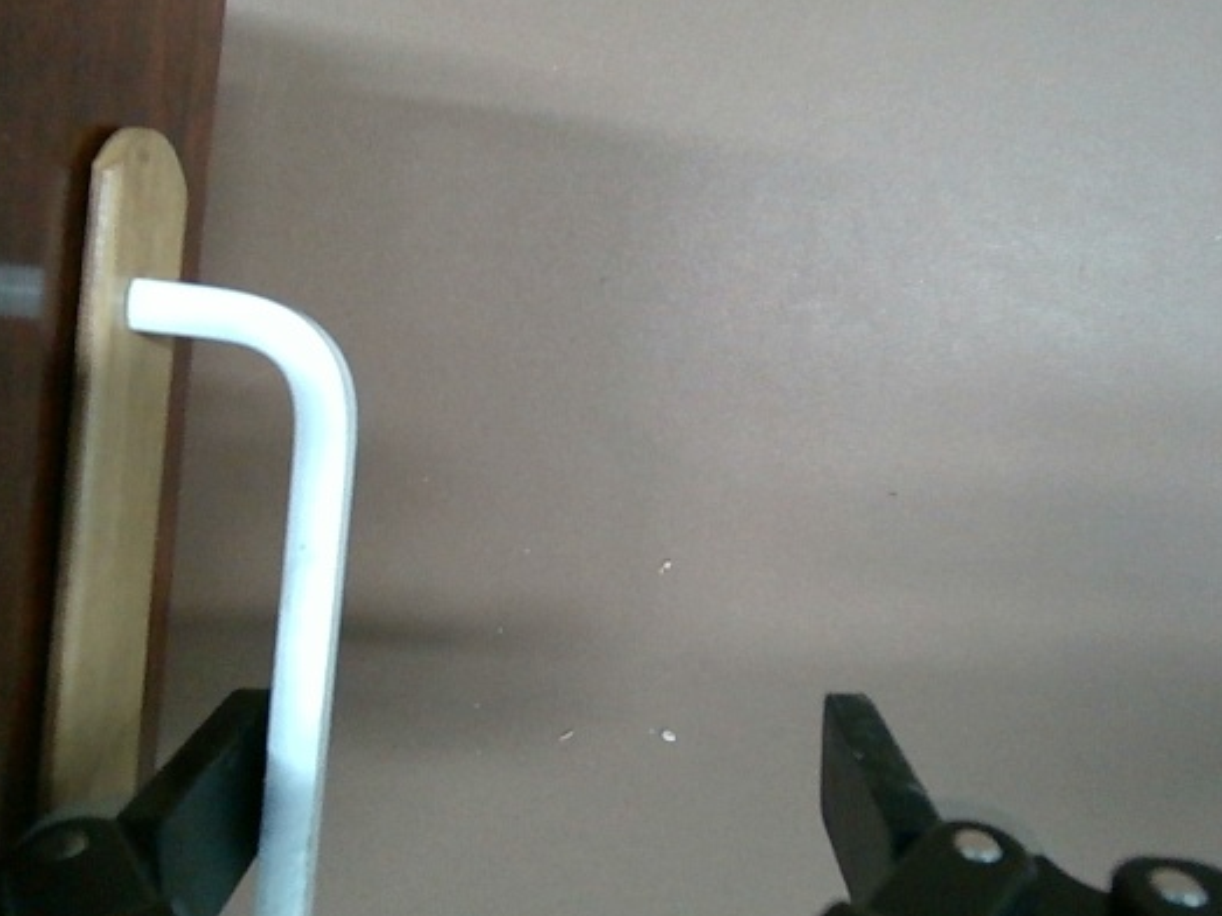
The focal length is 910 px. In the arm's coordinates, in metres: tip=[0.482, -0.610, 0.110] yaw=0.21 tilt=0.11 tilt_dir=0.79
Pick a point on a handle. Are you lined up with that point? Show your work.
Handle: at (307, 604)
Where the gripper would land: (545, 591)
Error right in the picture ≈ -0.034 m
Error up in the picture ≈ 0.035 m
Picture right, in the arm's axes = (cos(yaw), sin(yaw)) = (cos(0.21), sin(0.21)) = (0.978, 0.208)
Picture up, in the arm's axes = (-sin(yaw), cos(yaw)) = (-0.208, 0.978)
Move = error right · picture right + error up · picture up = -0.034 · (0.978, 0.208) + 0.035 · (-0.208, 0.978) = (-0.041, 0.027) m
Target = tip + move = (0.482, -0.610) + (-0.041, 0.027) = (0.441, -0.583) m
Distance to move = √((-0.041)² + 0.027²) = 0.049 m
Lined up (within 0.02 m)? 0.049 ≥ 0.02, so no
